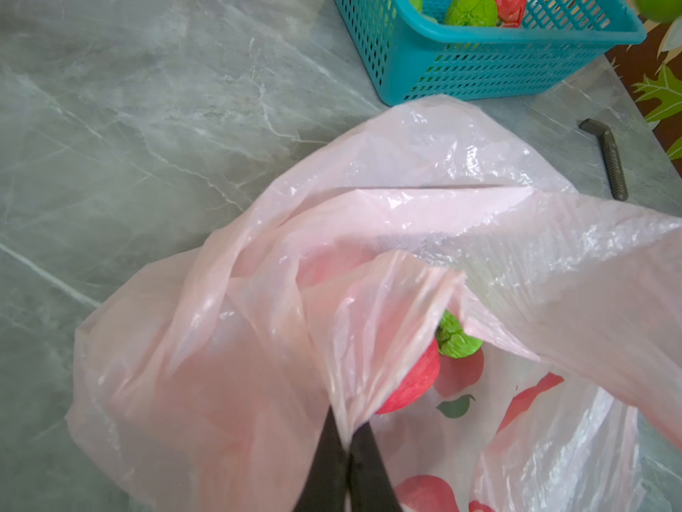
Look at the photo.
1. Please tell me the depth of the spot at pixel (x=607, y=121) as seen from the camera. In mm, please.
450 millimeters
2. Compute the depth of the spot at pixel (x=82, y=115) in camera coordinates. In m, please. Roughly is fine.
0.23 meters
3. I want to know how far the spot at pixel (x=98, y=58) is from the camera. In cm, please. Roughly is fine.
25 centimeters
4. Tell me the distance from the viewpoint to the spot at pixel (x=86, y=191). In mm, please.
213 millimeters
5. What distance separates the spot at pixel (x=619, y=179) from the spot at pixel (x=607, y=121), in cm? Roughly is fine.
13 centimeters
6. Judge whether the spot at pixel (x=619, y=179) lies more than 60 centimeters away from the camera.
no
